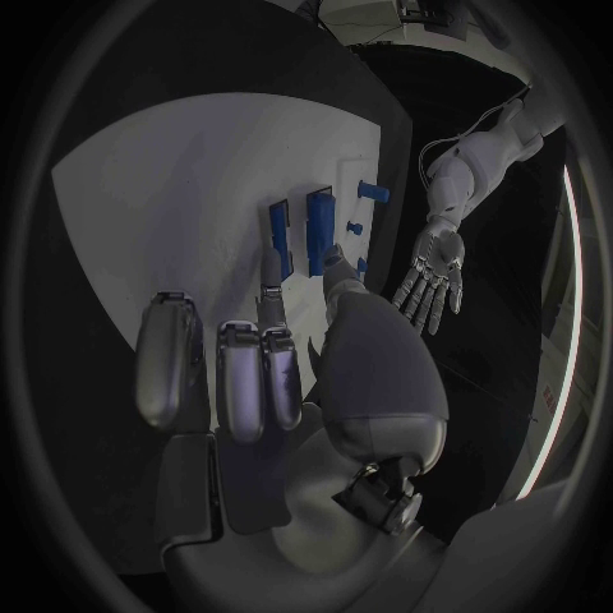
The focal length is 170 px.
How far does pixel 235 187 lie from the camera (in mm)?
98

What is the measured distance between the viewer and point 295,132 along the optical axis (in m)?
0.116

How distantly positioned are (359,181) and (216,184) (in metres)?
0.203

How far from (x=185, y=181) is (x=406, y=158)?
67.2 cm

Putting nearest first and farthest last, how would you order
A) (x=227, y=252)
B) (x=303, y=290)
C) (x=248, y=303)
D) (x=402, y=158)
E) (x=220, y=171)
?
(x=220, y=171) → (x=227, y=252) → (x=248, y=303) → (x=303, y=290) → (x=402, y=158)

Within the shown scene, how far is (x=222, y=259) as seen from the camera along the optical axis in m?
0.110

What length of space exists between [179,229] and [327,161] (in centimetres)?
15.4

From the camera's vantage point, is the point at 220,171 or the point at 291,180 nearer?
the point at 220,171

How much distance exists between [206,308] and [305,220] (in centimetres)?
10.0

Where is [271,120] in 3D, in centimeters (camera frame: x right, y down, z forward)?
(-2.3, -10.9, 9.7)

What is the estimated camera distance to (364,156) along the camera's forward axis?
0.215 metres

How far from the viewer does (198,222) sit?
8.7 cm

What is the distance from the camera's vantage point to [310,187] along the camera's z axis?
0.154m

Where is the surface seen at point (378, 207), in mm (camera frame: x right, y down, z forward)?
(169, -173, 333)

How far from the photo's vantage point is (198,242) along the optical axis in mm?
92

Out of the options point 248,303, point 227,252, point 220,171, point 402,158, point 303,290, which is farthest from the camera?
point 402,158

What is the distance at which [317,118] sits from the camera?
12.7 centimetres

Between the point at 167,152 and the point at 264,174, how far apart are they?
0.069 meters

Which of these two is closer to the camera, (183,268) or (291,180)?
(183,268)

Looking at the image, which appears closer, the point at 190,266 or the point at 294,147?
the point at 190,266

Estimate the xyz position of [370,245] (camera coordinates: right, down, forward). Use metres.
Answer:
(0.155, -0.107, 0.359)

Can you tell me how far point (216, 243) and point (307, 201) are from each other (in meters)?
0.078

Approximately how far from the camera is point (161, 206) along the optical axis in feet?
0.219
